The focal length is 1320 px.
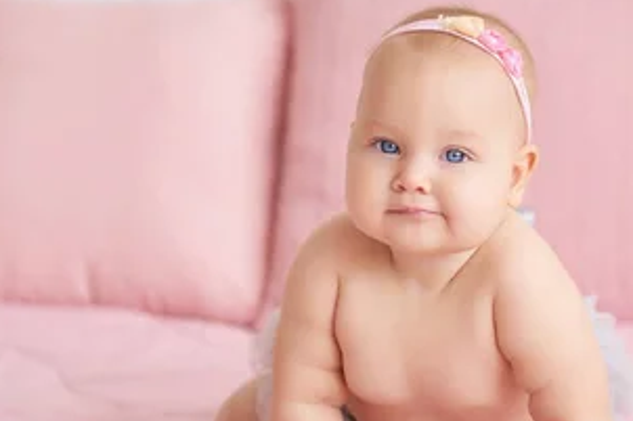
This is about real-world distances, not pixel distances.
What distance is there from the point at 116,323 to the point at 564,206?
607 millimetres

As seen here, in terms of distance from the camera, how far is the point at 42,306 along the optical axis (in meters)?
1.81

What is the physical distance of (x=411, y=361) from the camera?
940 millimetres

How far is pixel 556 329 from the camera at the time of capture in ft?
2.95

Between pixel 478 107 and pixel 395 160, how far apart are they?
68mm

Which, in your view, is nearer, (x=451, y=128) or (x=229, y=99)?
(x=451, y=128)

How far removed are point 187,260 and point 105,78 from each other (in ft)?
0.98

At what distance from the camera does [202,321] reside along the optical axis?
1806mm

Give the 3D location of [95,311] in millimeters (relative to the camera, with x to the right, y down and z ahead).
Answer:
(-296, 135, 1789)

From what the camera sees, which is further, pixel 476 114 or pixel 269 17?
pixel 269 17

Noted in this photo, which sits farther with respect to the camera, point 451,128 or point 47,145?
point 47,145

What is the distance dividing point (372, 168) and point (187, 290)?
95 centimetres

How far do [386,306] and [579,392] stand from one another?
0.15 meters

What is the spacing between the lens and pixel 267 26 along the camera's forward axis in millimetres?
1998

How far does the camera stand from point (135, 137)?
186 cm

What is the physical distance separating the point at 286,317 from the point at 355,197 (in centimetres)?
12

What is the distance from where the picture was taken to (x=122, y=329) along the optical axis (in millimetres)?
1685

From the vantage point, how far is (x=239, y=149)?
1.91 m

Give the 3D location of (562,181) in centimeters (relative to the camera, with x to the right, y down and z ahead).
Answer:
(33, -4, 174)

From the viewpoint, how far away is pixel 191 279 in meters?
1.81

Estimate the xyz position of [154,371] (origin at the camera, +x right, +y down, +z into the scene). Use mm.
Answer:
(-182, 181, 1496)
